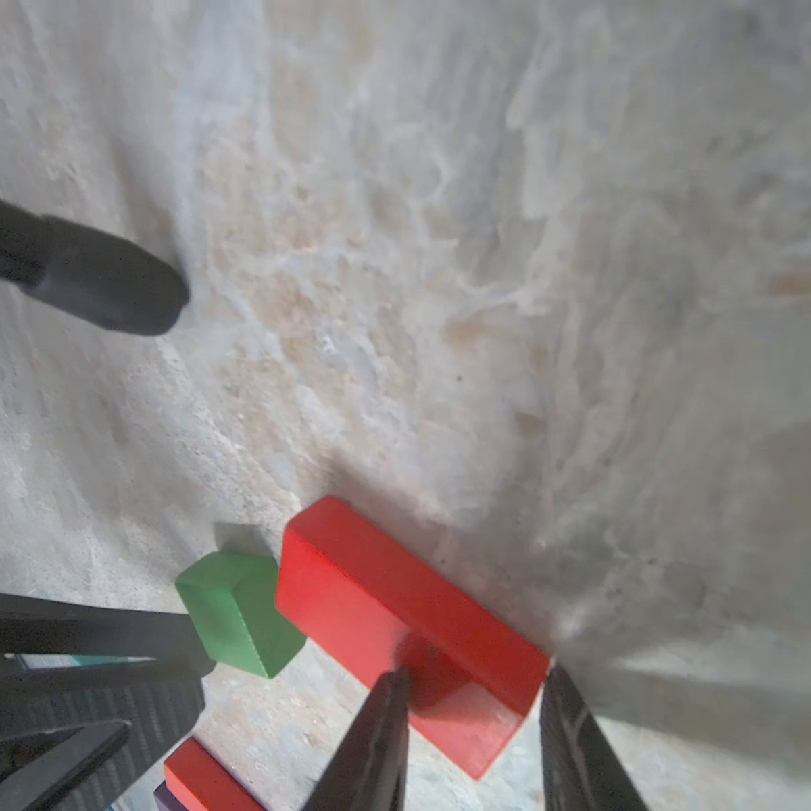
Please give the horizontal and the vertical move that line up the jaws with the red block at (404,605). -> 0.6 inches left, then 0.5 inches up
Approach-axis distance from fingertips to the red block at (404,605), please. -> 0.3 inches
